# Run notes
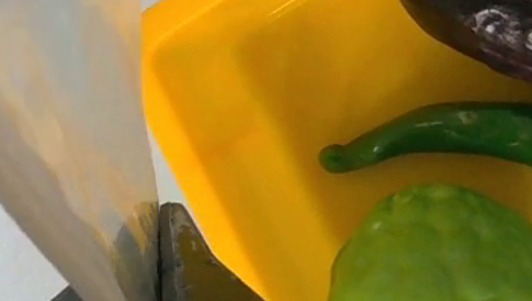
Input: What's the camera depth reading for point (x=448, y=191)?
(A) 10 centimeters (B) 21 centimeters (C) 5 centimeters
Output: (B) 21 centimeters
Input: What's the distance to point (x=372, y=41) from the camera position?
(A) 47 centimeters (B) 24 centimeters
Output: (B) 24 centimeters
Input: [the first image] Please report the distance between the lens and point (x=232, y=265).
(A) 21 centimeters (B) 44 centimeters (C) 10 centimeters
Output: (A) 21 centimeters
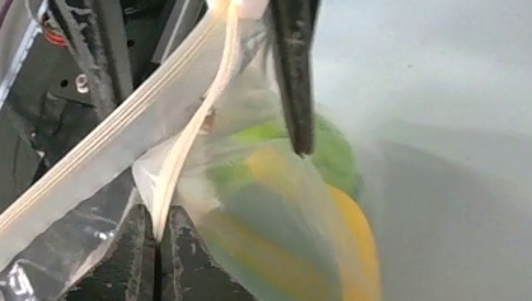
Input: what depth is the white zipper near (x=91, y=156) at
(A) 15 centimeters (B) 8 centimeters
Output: (A) 15 centimeters
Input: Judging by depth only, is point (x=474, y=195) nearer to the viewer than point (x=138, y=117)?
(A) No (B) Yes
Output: (A) No
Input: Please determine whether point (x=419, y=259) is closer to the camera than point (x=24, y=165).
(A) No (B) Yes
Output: (B) Yes
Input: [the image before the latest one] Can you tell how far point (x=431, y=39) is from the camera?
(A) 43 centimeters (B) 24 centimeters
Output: (B) 24 centimeters
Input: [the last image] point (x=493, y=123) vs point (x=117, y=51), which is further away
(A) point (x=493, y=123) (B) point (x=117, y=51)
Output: (A) point (x=493, y=123)
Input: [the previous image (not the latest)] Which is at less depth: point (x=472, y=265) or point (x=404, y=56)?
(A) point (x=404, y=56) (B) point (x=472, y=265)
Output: (B) point (x=472, y=265)
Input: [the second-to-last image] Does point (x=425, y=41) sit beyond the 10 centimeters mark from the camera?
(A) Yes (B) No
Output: (A) Yes
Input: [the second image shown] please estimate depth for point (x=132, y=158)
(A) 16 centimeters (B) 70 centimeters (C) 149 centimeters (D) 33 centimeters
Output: (A) 16 centimeters
